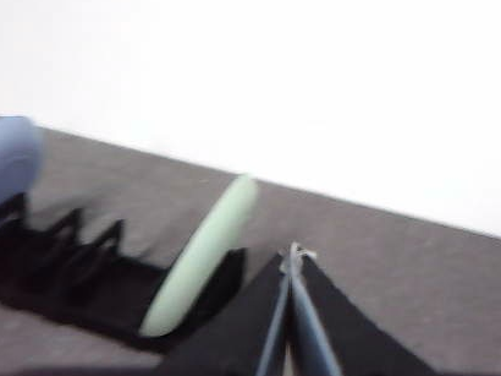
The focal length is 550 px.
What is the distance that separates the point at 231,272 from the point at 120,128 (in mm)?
472

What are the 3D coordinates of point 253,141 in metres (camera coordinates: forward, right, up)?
(0.912, 0.005, 0.077)

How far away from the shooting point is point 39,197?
83.9cm

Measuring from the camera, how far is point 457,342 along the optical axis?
2.112 ft

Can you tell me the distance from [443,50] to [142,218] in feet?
1.607

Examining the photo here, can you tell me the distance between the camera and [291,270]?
0.391ft

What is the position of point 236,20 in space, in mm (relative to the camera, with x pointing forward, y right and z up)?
(824, -21, 253)

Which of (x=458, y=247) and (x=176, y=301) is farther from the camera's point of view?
(x=458, y=247)

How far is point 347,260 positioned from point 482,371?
22.3cm

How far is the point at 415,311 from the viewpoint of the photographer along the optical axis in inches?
26.98

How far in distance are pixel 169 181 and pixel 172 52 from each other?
0.208m

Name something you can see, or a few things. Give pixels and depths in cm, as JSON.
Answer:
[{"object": "rack", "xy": [54, 257], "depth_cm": 68.8}]

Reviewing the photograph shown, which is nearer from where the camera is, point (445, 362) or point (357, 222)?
point (445, 362)

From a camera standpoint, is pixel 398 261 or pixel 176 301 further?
pixel 398 261

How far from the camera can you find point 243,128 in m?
0.907

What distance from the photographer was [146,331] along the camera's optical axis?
0.556 m

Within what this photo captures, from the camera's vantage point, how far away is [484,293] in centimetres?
72.4

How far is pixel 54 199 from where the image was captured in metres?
0.841
